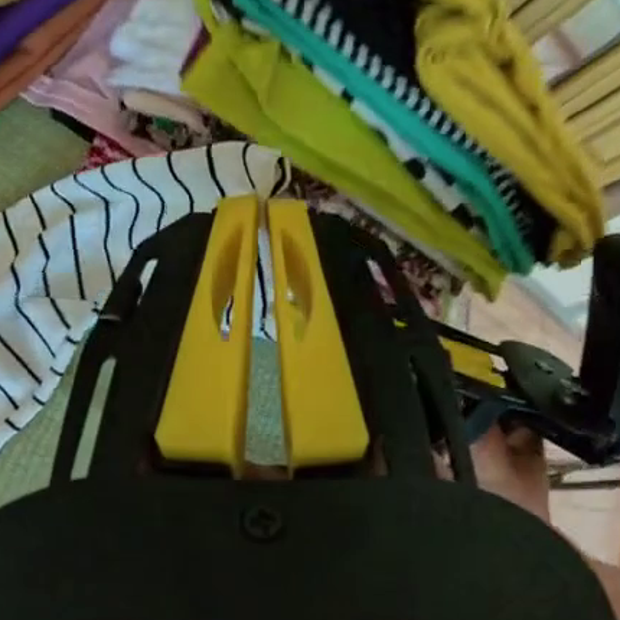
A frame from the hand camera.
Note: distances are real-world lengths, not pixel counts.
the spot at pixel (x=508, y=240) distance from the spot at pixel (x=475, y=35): 184 mm
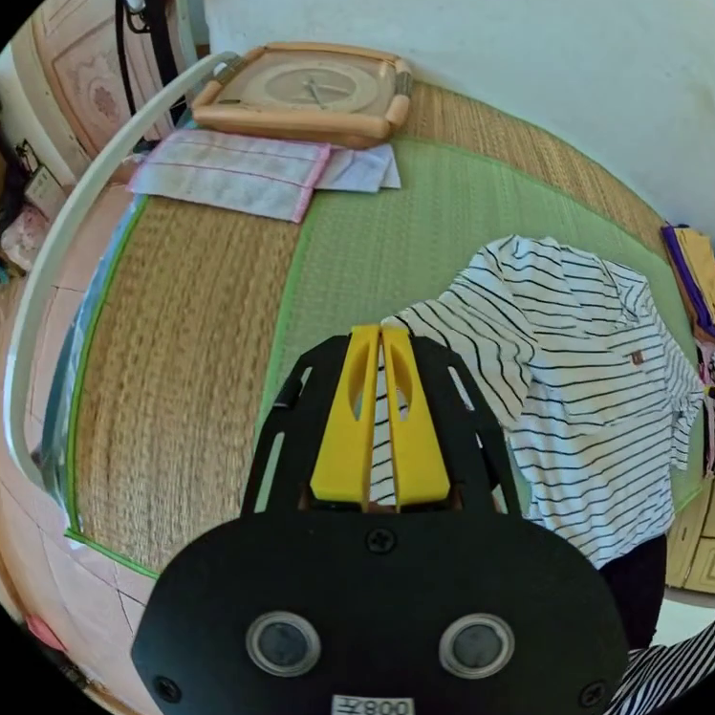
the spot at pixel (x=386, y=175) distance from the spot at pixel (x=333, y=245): 152 mm
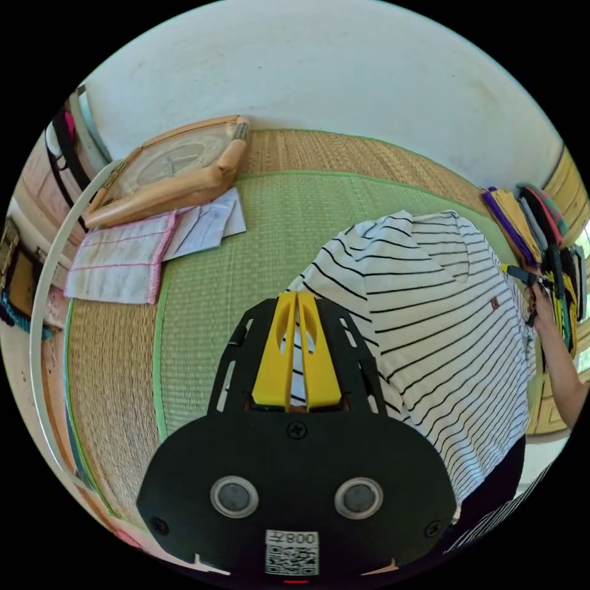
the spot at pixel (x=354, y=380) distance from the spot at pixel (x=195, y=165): 409 mm
